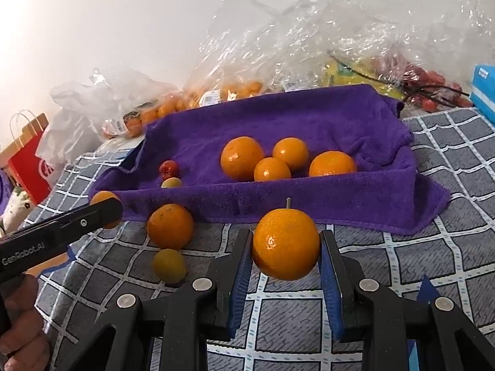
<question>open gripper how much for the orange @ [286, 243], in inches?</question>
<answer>1.1 inches</answer>
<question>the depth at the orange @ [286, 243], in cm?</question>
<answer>10.0 centimeters</answer>
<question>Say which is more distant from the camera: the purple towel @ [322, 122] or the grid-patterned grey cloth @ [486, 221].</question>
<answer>the purple towel</answer>
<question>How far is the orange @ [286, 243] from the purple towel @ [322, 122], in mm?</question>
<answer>248 millimeters</answer>
